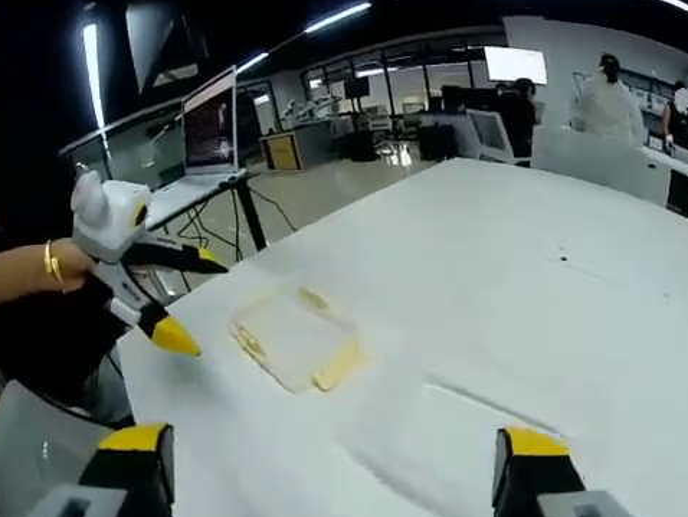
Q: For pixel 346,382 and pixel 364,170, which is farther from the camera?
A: Pixel 364,170
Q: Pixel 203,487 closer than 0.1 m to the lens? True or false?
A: False
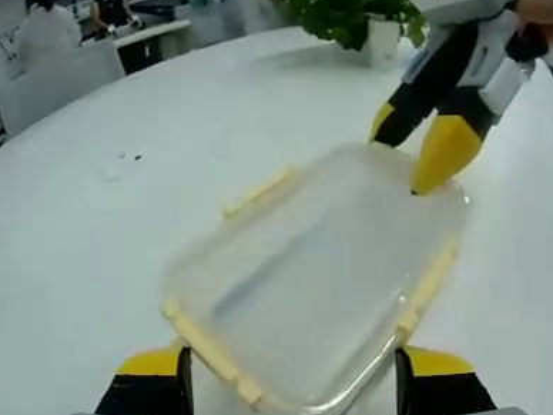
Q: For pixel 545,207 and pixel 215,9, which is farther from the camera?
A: Pixel 215,9
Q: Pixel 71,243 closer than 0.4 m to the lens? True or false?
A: True
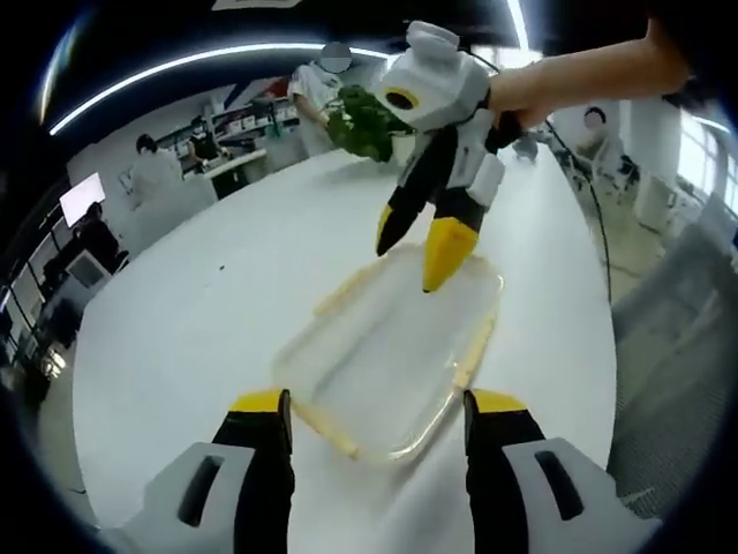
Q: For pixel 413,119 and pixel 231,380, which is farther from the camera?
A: Pixel 231,380
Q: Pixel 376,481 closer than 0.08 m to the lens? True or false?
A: False
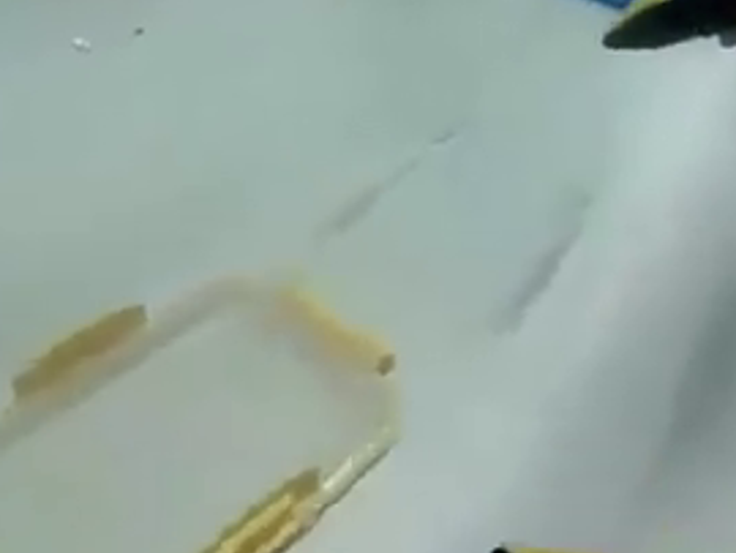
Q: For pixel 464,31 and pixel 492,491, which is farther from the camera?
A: Pixel 464,31
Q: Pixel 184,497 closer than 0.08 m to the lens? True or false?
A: False
